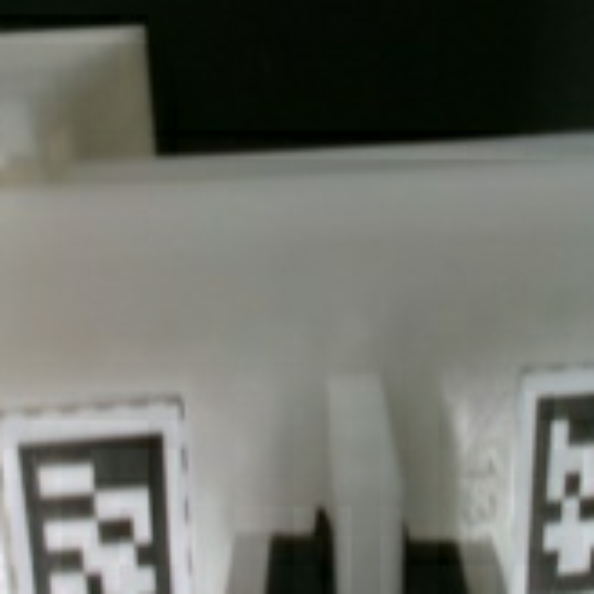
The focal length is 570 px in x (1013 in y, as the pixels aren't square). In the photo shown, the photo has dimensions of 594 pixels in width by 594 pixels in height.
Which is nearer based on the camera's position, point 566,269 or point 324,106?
point 566,269

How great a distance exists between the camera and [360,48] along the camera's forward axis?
12.7 centimetres

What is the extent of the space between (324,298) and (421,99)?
6.3cm

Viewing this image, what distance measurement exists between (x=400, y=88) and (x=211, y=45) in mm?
42

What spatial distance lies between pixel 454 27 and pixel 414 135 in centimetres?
1.6

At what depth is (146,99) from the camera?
0.416ft

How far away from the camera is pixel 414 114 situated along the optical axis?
0.129 metres

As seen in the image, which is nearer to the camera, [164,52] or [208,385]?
[208,385]

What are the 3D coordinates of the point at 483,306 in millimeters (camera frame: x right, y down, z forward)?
(26, 1, 78)

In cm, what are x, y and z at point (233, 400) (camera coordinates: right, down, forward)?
(-0.9, 0.8, 8.0)

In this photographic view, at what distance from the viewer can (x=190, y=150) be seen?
132 mm

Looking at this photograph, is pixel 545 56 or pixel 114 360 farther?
pixel 545 56

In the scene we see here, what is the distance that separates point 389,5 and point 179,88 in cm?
4.8

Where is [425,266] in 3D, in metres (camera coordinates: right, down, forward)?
(0.017, -0.002, 0.076)

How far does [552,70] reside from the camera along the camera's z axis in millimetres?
127

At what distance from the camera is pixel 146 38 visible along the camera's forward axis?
0.414 ft

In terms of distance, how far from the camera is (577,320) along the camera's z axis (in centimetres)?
7.8

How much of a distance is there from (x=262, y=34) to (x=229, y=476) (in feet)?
0.212

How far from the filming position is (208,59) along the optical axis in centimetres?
12.7

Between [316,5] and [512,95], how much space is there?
1.82 inches

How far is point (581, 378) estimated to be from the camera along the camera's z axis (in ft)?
0.263
